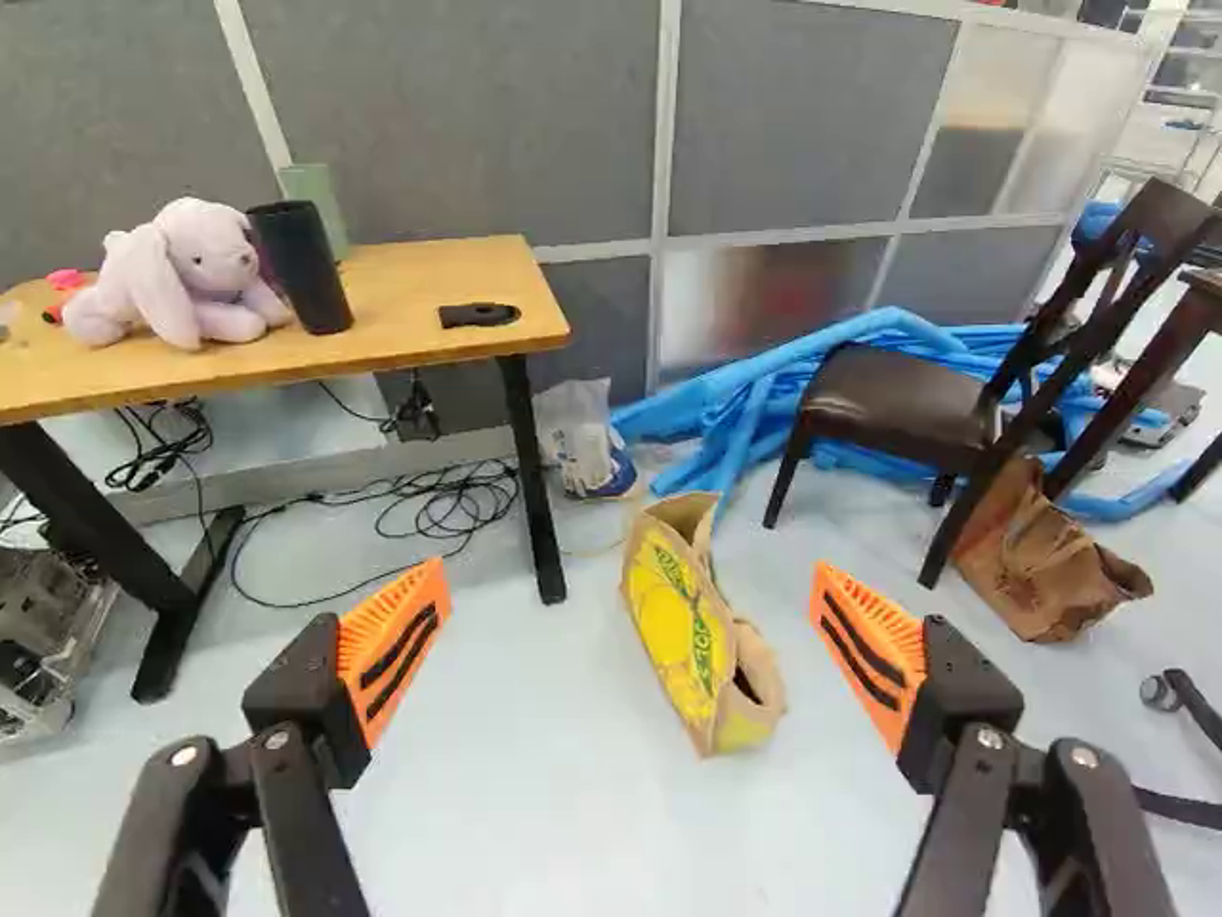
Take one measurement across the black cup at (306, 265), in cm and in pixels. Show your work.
Actual size ≈ 9.1 cm
Opposite edges: (269, 278), (333, 257)
Apparent size = √((333 − 269)² + (278 − 257)²) = 67 px
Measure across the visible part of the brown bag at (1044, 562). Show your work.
Actual size ≈ 29.4 cm
Opposite edges: (994, 611), (1081, 527)
Apparent size = √((1081 − 994)² + (611 − 527)²) = 121 px
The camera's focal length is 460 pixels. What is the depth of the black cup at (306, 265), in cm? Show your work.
Depth = focal length × actual size / apparent size = 460 × 9.1 / 67 = 62.5 cm
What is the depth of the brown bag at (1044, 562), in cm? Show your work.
Depth = focal length × actual size / apparent size = 460 × 29.4 / 121 = 111.8 cm
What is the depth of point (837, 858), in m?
0.783
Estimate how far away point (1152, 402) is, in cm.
100.9
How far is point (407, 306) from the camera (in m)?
0.778
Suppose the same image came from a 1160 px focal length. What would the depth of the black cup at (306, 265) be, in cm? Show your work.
Depth = focal length × actual size / apparent size = 1160 × 9.1 / 67 = 157.6 cm
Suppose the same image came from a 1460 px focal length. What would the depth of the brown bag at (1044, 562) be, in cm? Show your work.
Depth = focal length × actual size / apparent size = 1460 × 29.4 / 121 = 354.7 cm
